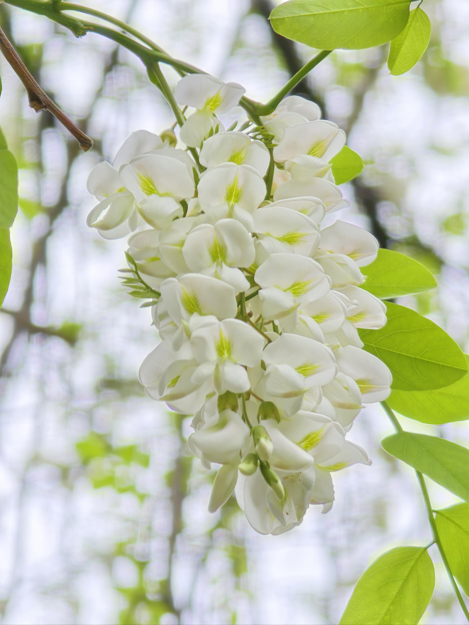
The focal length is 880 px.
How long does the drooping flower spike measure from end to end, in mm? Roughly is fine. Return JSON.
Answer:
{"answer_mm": 126}
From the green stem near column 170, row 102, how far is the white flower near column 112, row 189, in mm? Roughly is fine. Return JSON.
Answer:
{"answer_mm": 32}
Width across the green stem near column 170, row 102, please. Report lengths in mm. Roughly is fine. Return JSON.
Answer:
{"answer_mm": 2}
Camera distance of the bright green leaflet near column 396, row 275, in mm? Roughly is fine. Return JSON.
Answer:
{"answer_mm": 316}
